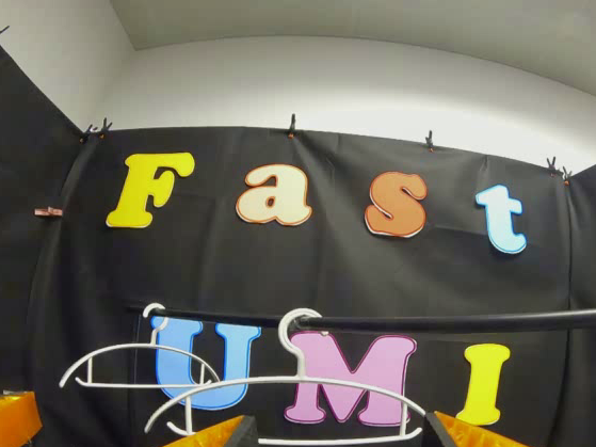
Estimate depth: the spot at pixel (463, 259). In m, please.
0.943 metres
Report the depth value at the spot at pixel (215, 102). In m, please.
1.723 metres
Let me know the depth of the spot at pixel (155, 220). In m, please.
1.000 metres
